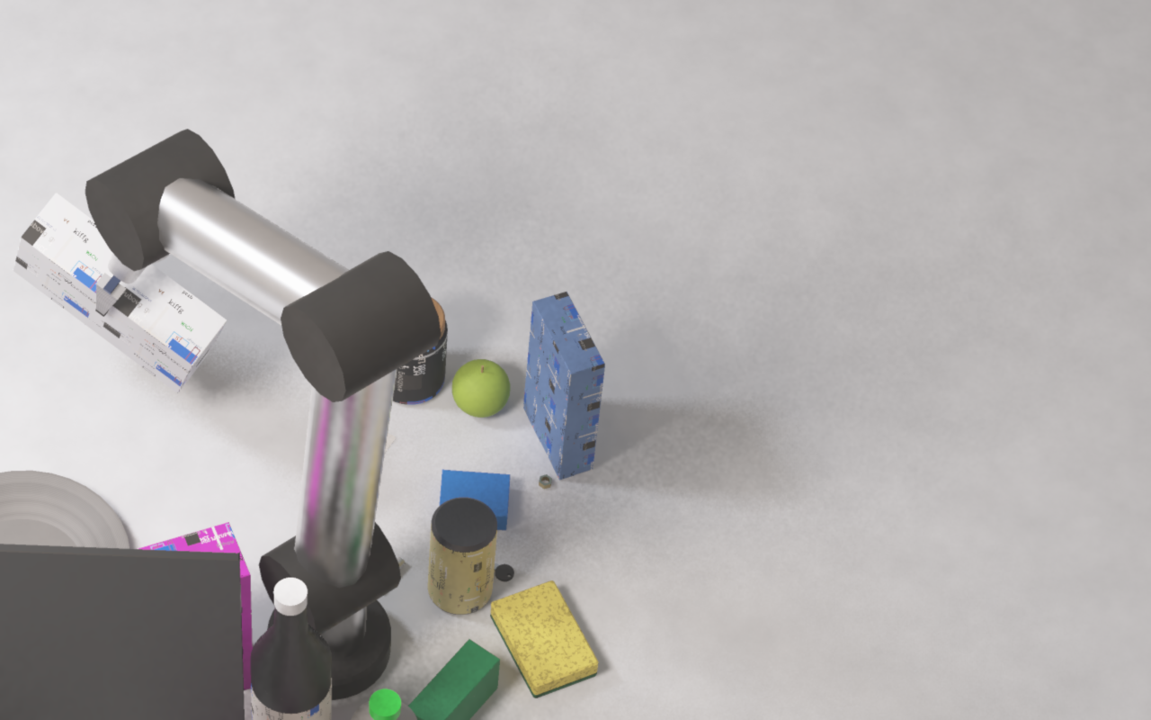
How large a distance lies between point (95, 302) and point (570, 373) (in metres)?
0.477

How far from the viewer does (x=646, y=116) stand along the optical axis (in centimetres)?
378.2

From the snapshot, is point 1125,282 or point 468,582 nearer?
point 468,582

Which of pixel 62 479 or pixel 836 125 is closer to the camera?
pixel 62 479

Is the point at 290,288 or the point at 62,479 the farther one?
the point at 62,479

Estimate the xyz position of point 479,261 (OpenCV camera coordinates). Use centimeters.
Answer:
(-10.5, -10.8, 363.9)

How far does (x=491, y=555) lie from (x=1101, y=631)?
63.7cm

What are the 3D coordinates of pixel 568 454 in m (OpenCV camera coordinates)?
(-0.007, 0.098, 3.437)

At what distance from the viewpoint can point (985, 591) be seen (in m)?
3.419

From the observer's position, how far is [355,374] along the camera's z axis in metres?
2.808

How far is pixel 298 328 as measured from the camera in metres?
2.829

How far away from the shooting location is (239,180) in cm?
368.7

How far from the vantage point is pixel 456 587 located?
3.316 meters

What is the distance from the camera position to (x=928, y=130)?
3797 mm

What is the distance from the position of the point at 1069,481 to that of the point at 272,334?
86.5cm

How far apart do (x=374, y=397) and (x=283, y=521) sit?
0.557 meters

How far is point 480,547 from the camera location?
3269 millimetres
